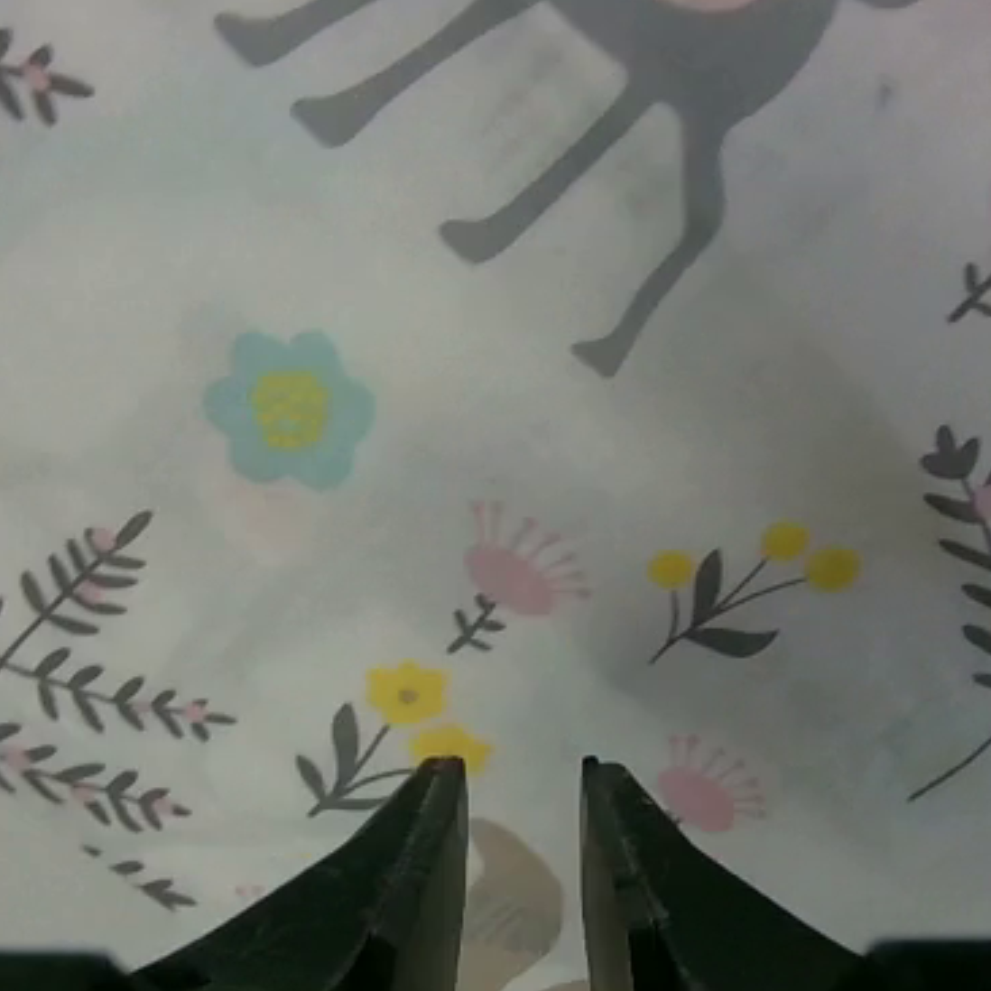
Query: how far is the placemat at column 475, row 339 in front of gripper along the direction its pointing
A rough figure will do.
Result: Close to 6 centimeters.
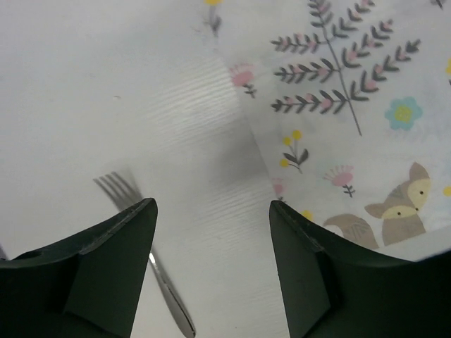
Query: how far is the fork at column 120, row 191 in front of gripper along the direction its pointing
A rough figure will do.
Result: Close to 7 centimeters.
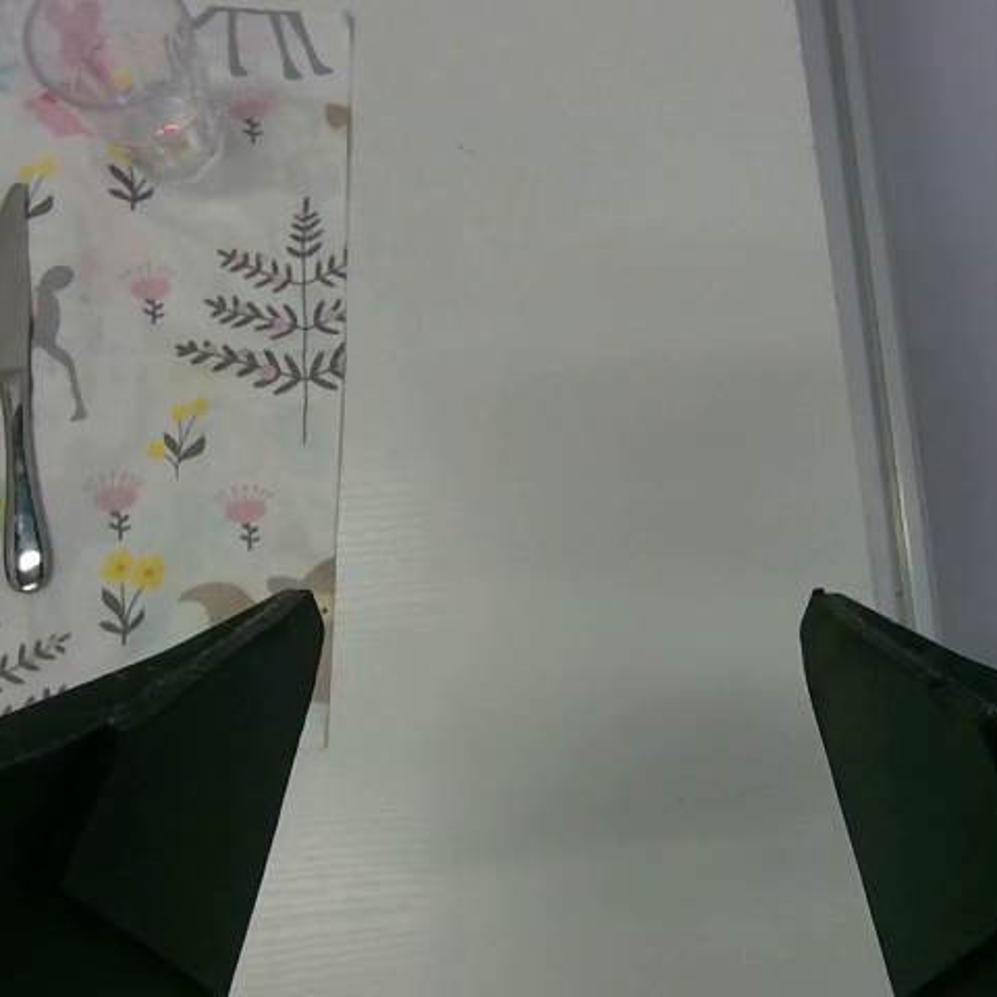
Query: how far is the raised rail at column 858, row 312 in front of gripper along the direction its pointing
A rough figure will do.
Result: Close to 26 centimeters.
